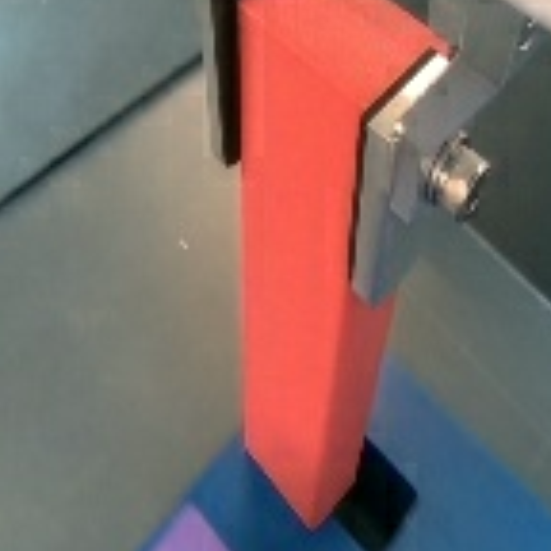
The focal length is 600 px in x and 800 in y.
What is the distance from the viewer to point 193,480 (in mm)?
292

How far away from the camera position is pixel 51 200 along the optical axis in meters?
0.379

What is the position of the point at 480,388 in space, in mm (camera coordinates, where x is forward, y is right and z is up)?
(311, 108, -45)

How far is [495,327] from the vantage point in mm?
327

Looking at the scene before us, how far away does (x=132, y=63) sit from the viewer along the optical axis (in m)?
0.411

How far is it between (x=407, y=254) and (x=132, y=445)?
0.210 meters

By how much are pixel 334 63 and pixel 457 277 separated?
245 millimetres

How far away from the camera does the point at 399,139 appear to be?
0.108m

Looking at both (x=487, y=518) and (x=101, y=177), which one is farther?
(x=101, y=177)

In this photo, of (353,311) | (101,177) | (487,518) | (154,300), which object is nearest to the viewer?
(353,311)

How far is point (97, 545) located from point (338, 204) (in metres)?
0.208

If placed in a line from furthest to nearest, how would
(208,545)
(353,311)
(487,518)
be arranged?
(487,518)
(208,545)
(353,311)

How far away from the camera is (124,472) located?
29.5 centimetres

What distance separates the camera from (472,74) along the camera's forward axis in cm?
11.1

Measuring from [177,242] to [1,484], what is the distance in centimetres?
13.8

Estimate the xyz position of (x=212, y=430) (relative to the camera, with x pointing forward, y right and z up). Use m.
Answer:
(0.304, -0.032, -0.060)

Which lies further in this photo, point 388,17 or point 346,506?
point 346,506

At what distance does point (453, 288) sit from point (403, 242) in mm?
225

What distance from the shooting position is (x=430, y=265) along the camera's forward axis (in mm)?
348

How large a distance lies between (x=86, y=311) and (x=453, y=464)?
0.210 meters

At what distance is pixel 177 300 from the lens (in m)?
0.341

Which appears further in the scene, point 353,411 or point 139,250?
point 139,250

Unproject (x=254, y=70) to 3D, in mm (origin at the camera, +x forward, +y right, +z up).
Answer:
(134, -5, 34)
